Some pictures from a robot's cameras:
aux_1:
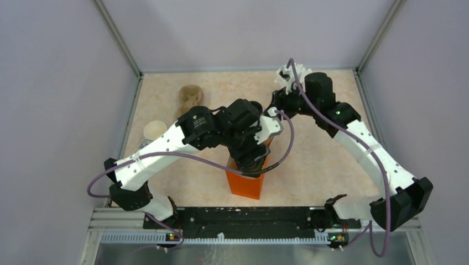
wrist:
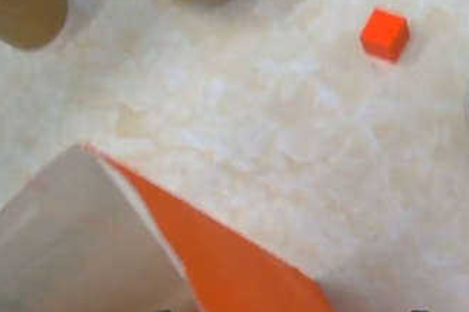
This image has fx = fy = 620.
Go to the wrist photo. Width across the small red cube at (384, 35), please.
about 3 centimetres
